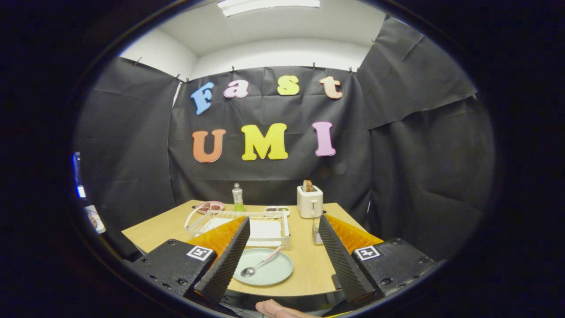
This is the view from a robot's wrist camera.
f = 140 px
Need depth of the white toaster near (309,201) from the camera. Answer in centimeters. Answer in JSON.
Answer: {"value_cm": 72.8}
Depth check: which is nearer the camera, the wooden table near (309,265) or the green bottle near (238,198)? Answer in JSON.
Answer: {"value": "wooden table"}
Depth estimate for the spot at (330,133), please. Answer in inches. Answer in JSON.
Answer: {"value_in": 41.6}
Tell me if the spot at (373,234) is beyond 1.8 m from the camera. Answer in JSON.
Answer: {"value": false}
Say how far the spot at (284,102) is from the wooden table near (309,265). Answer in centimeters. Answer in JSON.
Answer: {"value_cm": 116.9}
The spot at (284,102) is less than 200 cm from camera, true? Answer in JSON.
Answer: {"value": true}
